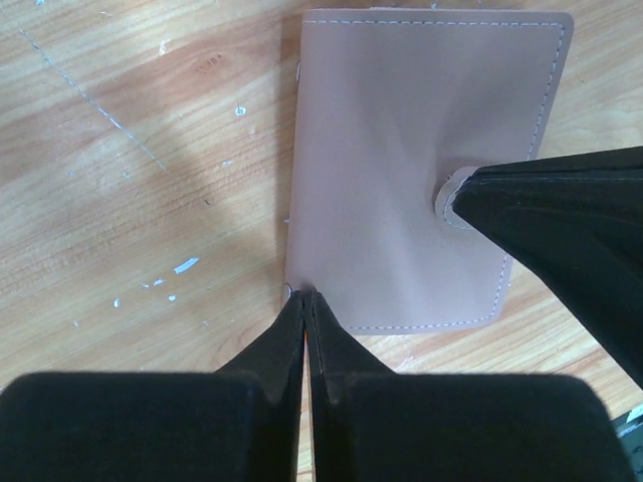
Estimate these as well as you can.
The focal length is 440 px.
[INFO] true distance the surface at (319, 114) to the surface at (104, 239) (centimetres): 7.7
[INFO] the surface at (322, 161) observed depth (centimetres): 13.3
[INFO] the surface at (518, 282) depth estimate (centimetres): 19.5
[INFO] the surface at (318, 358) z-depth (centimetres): 8.8
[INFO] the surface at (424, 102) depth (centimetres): 12.7
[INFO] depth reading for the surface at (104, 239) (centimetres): 13.4
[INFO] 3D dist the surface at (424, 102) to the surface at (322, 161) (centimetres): 3.4
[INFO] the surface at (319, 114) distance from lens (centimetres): 12.6
